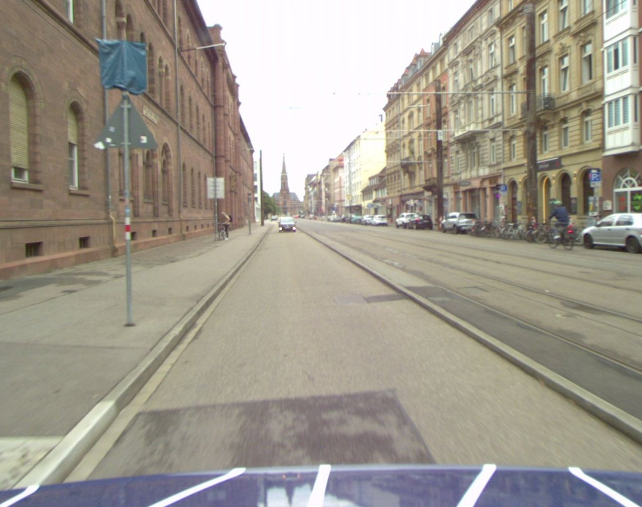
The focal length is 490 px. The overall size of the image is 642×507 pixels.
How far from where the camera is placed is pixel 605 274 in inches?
463

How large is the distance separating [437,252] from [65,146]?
13.3 m

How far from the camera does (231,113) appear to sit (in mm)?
57853

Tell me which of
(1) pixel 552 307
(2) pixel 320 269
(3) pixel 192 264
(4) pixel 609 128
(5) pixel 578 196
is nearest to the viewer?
(1) pixel 552 307

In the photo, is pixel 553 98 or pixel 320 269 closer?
pixel 320 269

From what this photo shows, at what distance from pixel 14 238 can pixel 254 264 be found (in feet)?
26.2

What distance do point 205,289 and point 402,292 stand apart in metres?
4.45

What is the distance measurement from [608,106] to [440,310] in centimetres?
2221

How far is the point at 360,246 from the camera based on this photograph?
897 inches

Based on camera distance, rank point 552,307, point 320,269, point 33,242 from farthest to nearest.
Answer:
point 320,269
point 33,242
point 552,307

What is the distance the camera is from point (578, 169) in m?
27.7

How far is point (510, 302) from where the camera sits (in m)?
8.44

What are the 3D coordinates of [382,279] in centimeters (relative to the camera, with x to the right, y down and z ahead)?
(146, 58, 1156)

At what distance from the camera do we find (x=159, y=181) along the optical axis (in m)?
25.1

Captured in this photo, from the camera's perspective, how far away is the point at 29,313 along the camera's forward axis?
7927 mm

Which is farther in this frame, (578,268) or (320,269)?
(320,269)

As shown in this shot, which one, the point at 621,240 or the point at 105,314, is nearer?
the point at 105,314

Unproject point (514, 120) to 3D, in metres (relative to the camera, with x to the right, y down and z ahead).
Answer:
(14.24, -9.83, 35.12)

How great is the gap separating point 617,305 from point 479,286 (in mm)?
2807

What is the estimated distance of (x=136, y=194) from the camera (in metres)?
21.5

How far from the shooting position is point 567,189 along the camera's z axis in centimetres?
2972

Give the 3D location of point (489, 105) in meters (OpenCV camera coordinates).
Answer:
(13.81, -12.14, 38.93)

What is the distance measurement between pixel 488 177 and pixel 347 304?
33.8 meters
